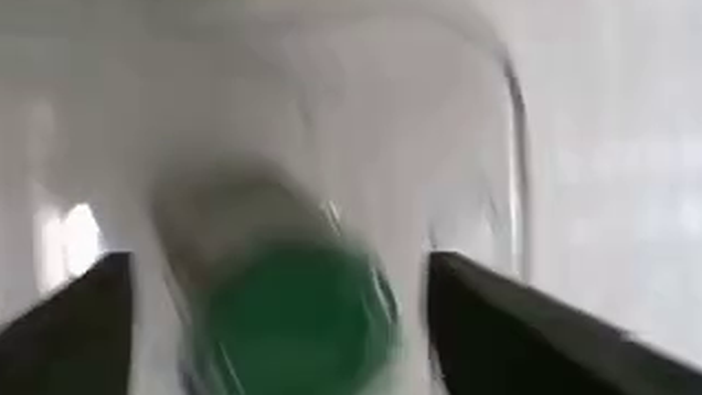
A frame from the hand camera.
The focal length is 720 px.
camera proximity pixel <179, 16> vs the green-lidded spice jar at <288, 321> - The green-lidded spice jar at <288, 321>
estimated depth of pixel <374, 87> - 257 millimetres
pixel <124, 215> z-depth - 235 millimetres
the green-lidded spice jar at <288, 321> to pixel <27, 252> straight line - 126 millimetres
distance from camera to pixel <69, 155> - 225 millimetres
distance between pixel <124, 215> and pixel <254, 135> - 52 millimetres
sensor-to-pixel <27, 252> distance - 226 millimetres
